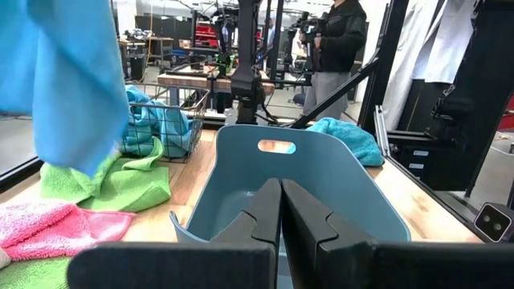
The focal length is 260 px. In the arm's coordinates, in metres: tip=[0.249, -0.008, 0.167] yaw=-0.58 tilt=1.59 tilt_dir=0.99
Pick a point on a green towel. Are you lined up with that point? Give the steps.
Green towel: at (127, 188)
Where the gripper would land if lowered straight down: below the image
Offset right in the image ≈ -0.213 m
Offset up in the image ≈ 0.276 m
Image right, in the arm's axes = (cos(yaw), sin(yaw)) = (cos(-0.58), sin(-0.58)) = (0.836, -0.548)
Image up, in the arm's axes = (-sin(yaw), cos(yaw)) = (0.548, 0.836)
Move = offset right · image right + offset up · image up = -0.213 · (0.836, -0.548) + 0.276 · (0.548, 0.836) = (-0.027, 0.347) m
Goal = tip + move = (0.249, -0.008) + (-0.027, 0.347) = (0.222, 0.339) m
Distance to move = √((-0.027)² + 0.347²) = 0.348 m
Lined up (within 0.02 m)? 0.348 ≥ 0.02, so no
